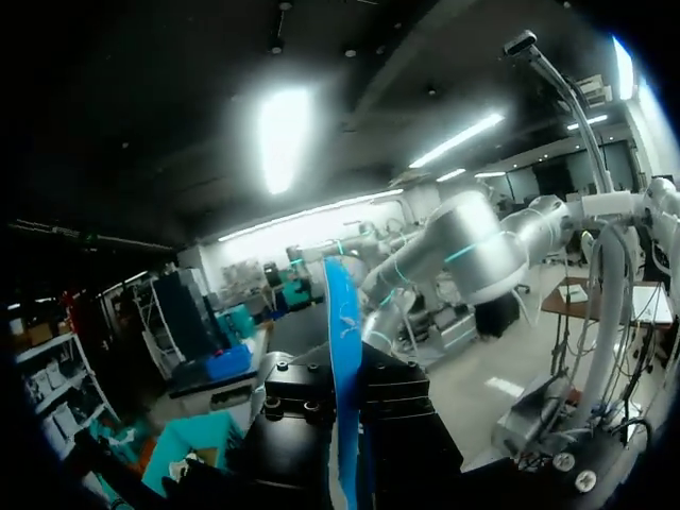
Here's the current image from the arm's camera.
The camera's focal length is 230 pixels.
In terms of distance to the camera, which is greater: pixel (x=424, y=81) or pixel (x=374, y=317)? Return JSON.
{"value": "pixel (x=424, y=81)"}
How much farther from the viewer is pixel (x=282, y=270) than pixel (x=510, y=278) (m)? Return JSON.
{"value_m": 5.66}
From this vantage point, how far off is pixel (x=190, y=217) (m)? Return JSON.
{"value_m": 4.50}
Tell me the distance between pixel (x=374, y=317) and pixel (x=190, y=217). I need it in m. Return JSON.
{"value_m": 5.71}
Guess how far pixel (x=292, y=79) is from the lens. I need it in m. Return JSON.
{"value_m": 1.83}
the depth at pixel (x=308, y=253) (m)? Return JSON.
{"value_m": 1.36}
